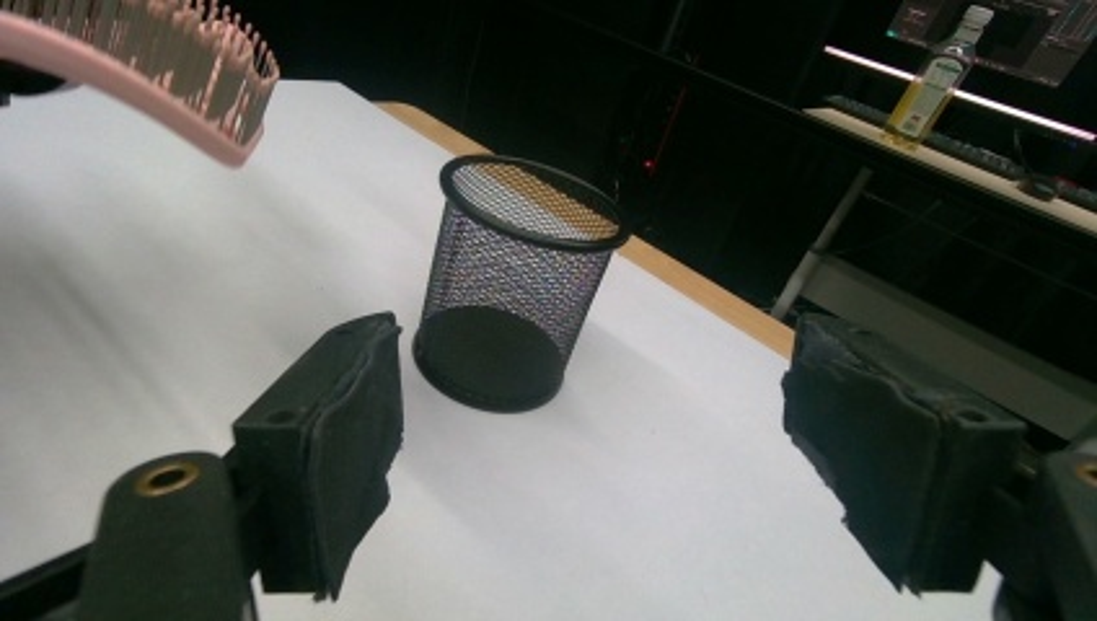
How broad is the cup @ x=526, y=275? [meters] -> about 0.077 m
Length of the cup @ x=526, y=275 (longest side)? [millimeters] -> about 125 mm
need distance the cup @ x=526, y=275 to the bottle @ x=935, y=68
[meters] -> about 1.150 m
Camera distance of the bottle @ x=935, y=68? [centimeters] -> about 102.1 cm
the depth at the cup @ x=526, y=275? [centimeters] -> about 23.8 cm
